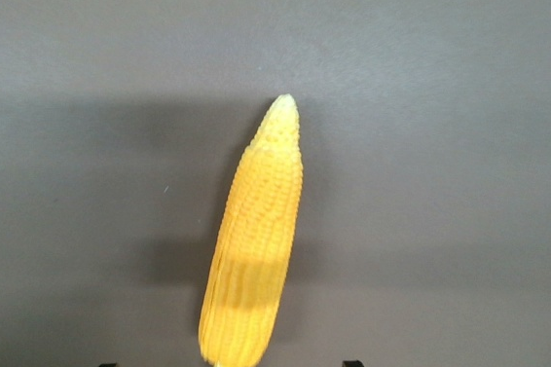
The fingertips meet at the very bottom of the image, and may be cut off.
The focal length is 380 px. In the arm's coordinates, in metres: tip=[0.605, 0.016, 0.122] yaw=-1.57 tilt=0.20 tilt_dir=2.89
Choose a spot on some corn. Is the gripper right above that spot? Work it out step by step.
Corn: pixel (256, 235)
Going straight down, the gripper lands at: (244, 291)
Error right in the picture ≈ 0.008 m
Error up in the picture ≈ 0.036 m
Picture right, in the arm's axes = (cos(yaw), sin(yaw)) = (cos(-1.57), sin(-1.57)) = (0.001, -1.000)
Picture up, in the arm's axes = (-sin(yaw), cos(yaw)) = (1.000, 0.001)
Move = error right × picture right + error up × picture up = 0.008 × (0.001, -1.000) + 0.036 × (1.000, 0.001) = (0.036, -0.008) m
Goal = tip + move = (0.605, 0.016) + (0.036, -0.008) = (0.641, 0.008) m
Distance to move = √(0.036² + (-0.008)²) = 0.037 m
Lined up (within 0.02 m)? 0.037 ≥ 0.02, so no
